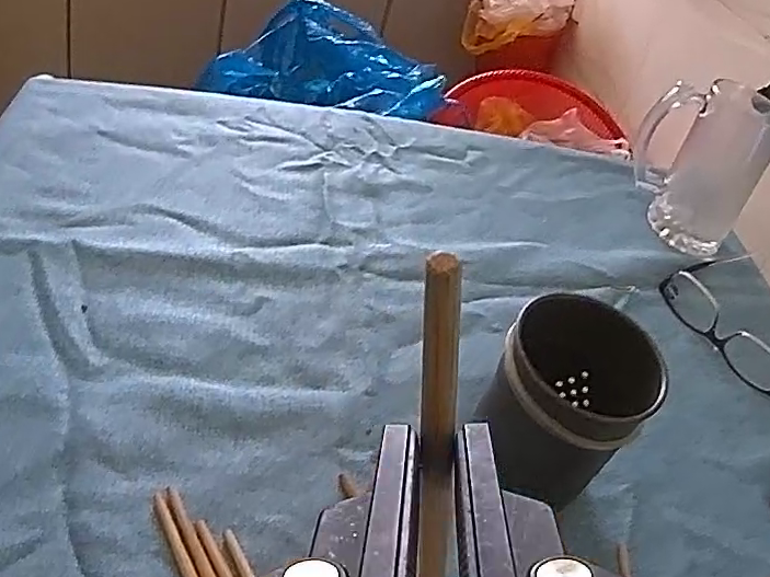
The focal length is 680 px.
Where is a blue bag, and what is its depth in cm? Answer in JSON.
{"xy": [318, 56], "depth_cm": 90.5}
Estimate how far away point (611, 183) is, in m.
0.656
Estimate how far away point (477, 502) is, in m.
0.096
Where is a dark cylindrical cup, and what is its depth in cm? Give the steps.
Pixel: (579, 378)
Edges: (503, 347), (618, 447)
Apparent size = √((618 − 503)² + (447 − 347)²) = 152 px
Physical size ≈ 7.2 cm
Depth = focal length × physical size ÷ apparent size = 680 × 7.2 ÷ 152 = 32.2 cm
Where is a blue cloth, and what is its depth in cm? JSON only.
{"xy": [153, 288], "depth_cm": 39.4}
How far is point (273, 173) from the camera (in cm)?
51.3
